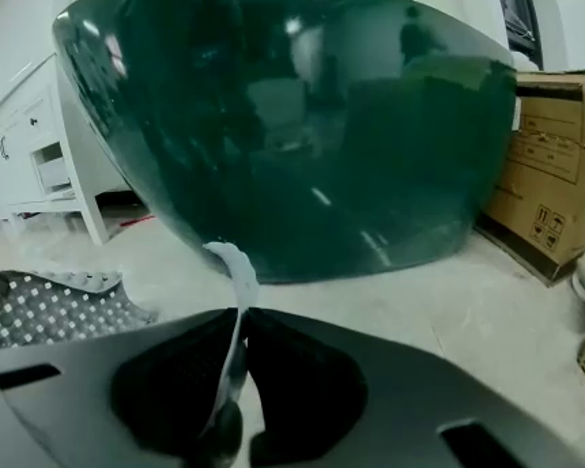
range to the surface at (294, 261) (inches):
16
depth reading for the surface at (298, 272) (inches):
18
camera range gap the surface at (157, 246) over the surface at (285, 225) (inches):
10
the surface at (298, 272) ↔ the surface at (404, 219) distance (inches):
9
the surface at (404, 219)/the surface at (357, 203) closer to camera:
surface at (357, 203)
